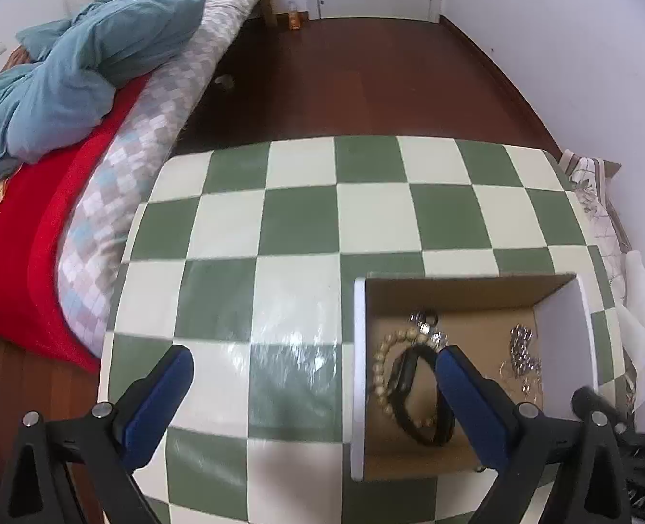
The distance from the camera to point (511,125) is 0.975 meters.
Relative to the camera, point (218,39) sits at a depth of 0.591 meters.
When point (91,236) and point (151,116) are compared by camera distance, the farther is point (151,116).
Compared with point (178,37), point (227,124) is farther from the lens by 0.650 meters.
The distance from the camera to point (493,119) comes out to 0.992 meters.
The 3D distance between point (218,39) and point (151,116) comes to 0.404 meters.
